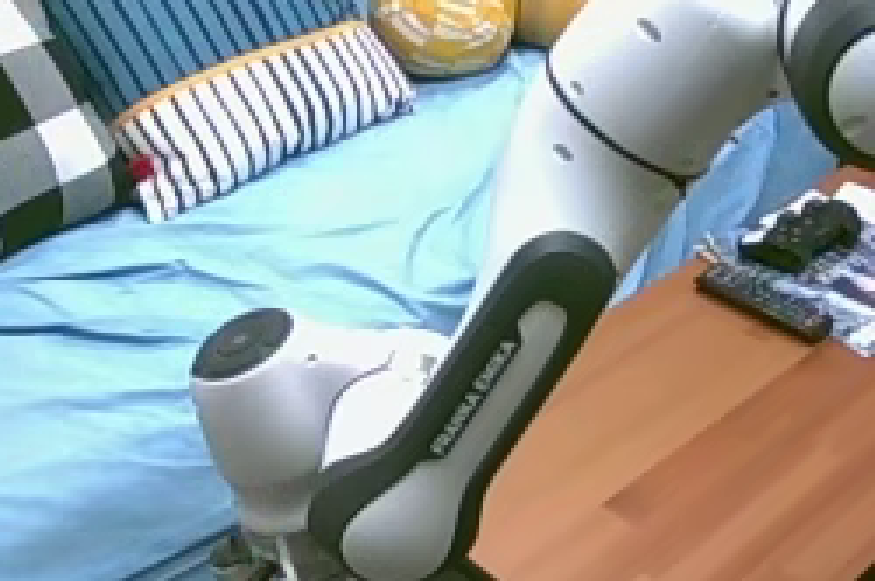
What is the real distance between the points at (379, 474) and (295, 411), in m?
0.10
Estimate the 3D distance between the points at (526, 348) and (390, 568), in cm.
16.1
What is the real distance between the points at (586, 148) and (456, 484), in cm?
20.7
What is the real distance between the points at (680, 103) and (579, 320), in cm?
13.1
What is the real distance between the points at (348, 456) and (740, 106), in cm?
30.4
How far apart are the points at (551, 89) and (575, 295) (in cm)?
11.5
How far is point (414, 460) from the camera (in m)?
0.79
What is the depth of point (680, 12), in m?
0.73
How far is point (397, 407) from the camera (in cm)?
83.6
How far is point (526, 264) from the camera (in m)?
0.75
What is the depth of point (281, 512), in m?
0.90
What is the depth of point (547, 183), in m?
0.76
